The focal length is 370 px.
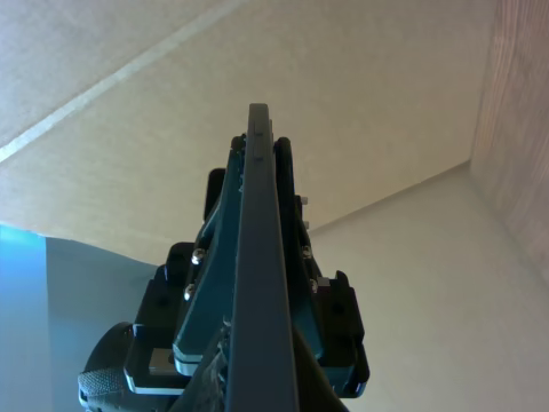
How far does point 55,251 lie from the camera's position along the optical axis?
281.5cm

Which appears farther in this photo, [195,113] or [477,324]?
[477,324]

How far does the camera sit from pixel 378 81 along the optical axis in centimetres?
54.1

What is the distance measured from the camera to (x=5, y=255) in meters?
2.53

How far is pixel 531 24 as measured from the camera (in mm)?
428

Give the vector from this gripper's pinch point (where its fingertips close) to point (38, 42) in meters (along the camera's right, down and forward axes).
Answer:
(-0.221, -0.188, 0.248)

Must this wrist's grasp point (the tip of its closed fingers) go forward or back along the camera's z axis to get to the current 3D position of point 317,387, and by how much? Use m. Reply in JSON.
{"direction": "back", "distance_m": 0.033}

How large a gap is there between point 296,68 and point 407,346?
2.363ft

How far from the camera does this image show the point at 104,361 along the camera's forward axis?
219 millimetres

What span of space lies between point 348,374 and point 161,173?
478 mm

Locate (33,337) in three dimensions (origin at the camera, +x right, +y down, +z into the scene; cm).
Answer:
(-156.3, 85.0, 237.6)

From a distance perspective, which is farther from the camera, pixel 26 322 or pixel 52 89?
pixel 26 322

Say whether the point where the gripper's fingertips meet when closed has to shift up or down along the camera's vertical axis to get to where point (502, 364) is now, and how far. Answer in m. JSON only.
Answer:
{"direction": "down", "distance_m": 0.306}

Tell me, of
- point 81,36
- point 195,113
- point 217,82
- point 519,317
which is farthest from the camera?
point 519,317

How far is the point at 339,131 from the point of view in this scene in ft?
2.03

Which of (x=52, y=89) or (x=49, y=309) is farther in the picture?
(x=49, y=309)

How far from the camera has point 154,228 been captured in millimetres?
697

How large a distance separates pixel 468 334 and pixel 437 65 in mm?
611

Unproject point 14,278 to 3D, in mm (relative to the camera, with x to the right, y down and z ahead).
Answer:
(-1773, 495, 2491)

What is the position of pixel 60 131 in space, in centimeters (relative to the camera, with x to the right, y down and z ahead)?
(-25.5, -8.9, 43.6)

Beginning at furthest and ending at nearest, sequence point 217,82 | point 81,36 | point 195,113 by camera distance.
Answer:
point 195,113 > point 217,82 > point 81,36

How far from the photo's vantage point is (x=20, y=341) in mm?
2310

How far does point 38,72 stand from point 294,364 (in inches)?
16.47

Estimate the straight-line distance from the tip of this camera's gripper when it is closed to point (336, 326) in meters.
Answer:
0.06

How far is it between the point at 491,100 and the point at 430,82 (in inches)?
4.75

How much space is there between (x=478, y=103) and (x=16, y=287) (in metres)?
2.87

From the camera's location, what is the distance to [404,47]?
1.631ft
